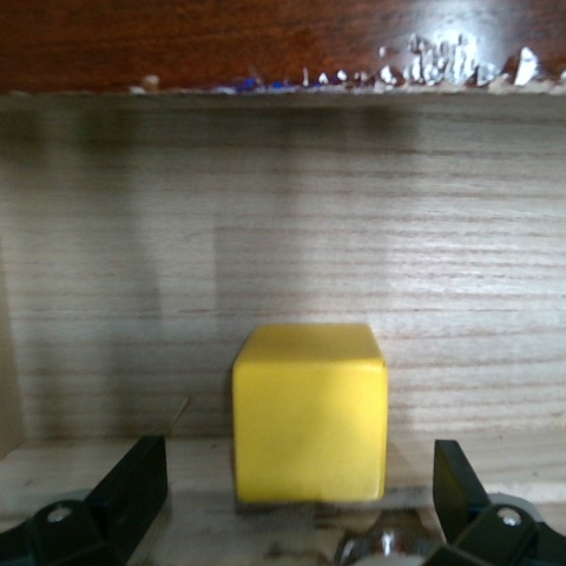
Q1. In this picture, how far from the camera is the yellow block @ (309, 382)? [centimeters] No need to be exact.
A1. 14 cm

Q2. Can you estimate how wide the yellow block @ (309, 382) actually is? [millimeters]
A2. 49 mm

